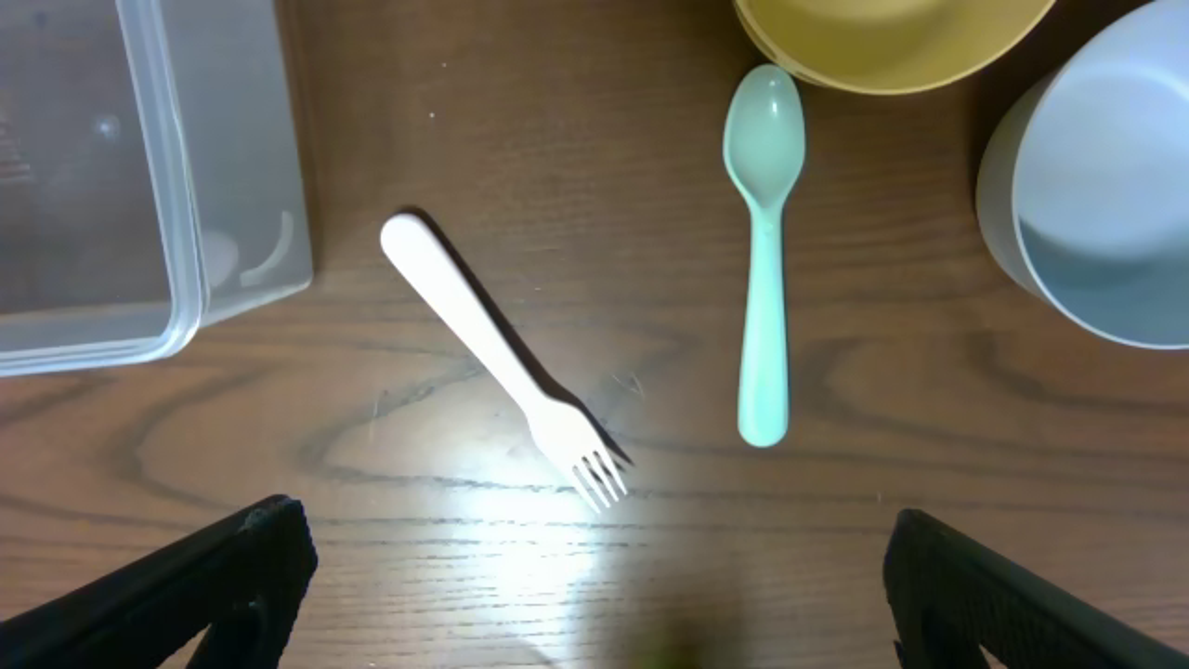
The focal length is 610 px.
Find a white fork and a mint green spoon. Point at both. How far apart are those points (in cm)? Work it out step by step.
White fork: at (567, 437), depth: about 27.8 cm
Mint green spoon: at (766, 119), depth: about 24.3 cm
Difference in the image plane: about 15.7 cm
Depth difference = 27.8 - 24.3 = 3.5 cm
Total distance = sqrt(difference in the image plane^2 + depth difference^2) = sqrt(15.7^2 + 3.5^2) = 16.1 cm
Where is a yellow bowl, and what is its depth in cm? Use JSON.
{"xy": [881, 47], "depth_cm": 23.7}
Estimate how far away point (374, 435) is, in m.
0.286
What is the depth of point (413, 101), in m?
0.258
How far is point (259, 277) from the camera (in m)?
0.237
